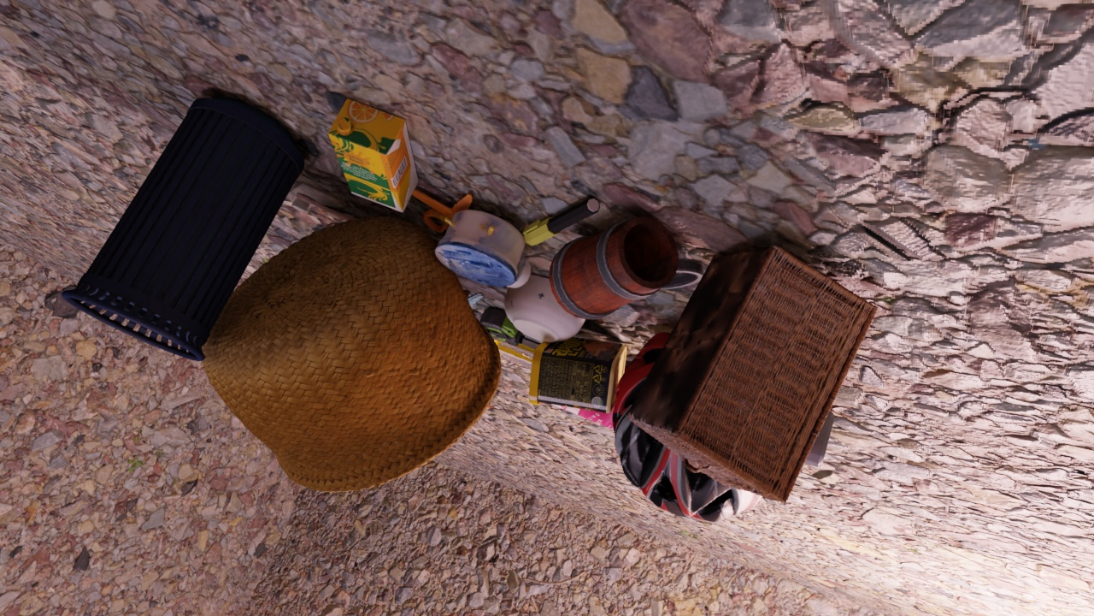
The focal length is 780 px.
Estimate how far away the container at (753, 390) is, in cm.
67.5
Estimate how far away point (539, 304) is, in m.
0.942
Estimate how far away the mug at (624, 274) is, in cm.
74.5
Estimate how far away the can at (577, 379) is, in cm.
100.4
